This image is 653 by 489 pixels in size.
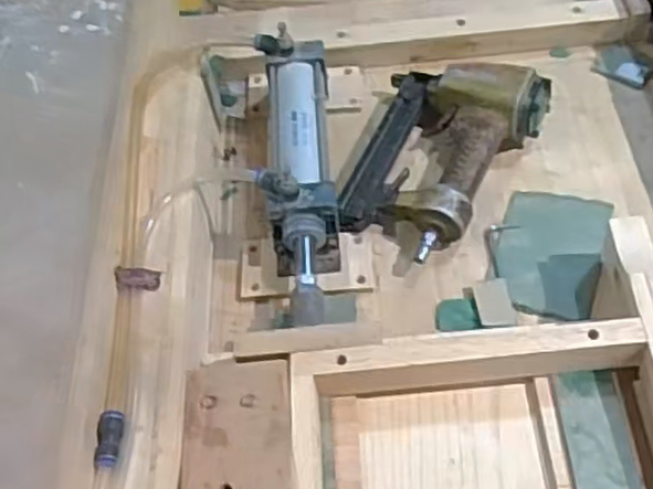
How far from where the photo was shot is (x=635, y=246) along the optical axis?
0.628m

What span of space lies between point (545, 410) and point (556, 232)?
0.187m

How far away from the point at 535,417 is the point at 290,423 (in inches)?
7.65

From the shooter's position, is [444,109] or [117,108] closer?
[117,108]

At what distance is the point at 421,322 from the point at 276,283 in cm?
13.7

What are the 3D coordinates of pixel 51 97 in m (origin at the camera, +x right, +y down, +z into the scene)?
(-0.233, -0.124, 0.658)

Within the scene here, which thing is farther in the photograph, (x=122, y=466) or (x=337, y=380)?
(x=337, y=380)

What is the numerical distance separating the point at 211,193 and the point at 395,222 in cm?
18.5

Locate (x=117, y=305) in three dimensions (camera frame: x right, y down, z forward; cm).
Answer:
(-16.4, 4.8, 60.9)

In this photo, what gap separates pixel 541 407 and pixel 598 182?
0.260 m

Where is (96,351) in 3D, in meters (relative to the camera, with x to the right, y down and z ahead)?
(-0.167, 0.078, 0.564)

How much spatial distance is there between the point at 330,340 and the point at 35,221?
9.49 inches

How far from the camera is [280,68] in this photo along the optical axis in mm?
783

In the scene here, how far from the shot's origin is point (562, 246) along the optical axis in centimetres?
71.5

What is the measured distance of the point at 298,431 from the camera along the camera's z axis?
572mm

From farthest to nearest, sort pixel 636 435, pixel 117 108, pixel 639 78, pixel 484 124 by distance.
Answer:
pixel 639 78, pixel 484 124, pixel 117 108, pixel 636 435

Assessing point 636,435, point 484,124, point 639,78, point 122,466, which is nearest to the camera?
point 122,466

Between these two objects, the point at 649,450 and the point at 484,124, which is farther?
the point at 484,124

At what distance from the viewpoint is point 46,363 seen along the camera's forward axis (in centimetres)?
52.5

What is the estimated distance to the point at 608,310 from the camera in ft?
2.196

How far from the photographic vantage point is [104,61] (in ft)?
2.265

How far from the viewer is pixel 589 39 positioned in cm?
85.7

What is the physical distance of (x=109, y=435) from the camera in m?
0.548
